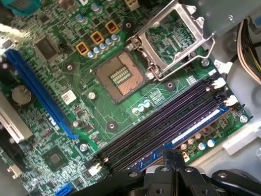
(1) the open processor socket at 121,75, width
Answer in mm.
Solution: 39 mm.
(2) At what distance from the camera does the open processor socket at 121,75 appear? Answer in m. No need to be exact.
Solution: 0.20 m.
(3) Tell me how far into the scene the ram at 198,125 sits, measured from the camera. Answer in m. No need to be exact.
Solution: 0.19 m.
